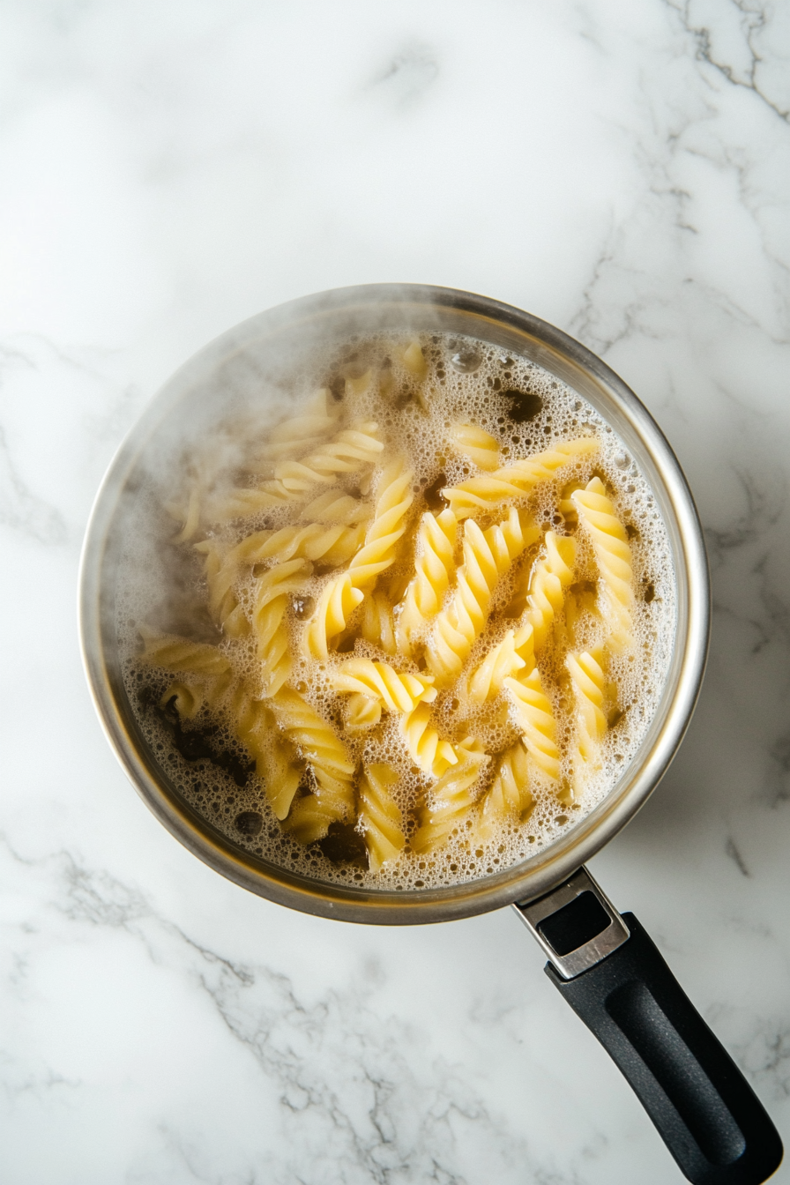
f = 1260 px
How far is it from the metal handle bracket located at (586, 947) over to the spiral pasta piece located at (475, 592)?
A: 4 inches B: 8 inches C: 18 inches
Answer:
A
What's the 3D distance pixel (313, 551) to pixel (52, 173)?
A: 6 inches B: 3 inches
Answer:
A
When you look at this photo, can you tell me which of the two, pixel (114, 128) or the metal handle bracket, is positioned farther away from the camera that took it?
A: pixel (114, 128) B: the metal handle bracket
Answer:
A
